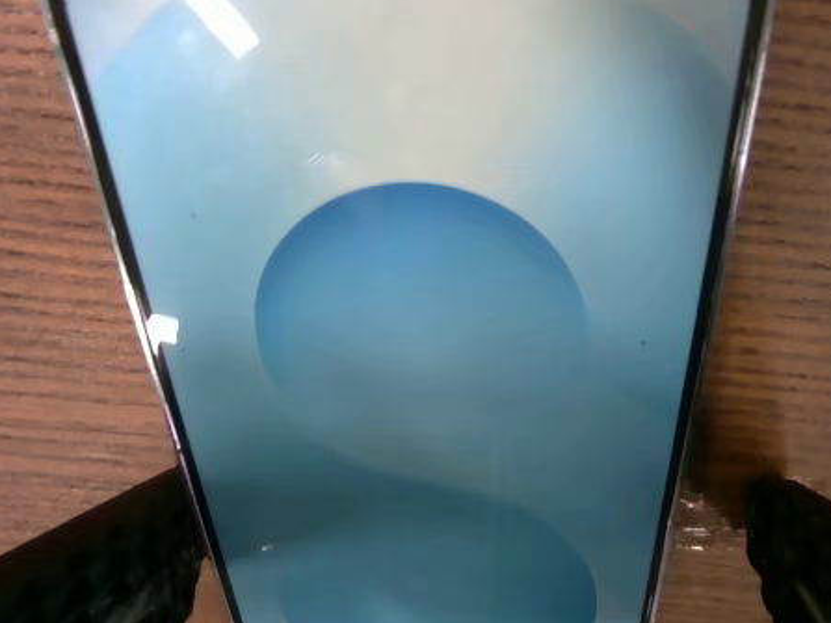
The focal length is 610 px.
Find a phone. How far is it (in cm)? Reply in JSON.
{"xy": [419, 140], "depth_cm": 6.8}
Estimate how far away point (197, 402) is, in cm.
8.2
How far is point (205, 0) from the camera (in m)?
0.06
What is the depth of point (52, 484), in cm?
9.6
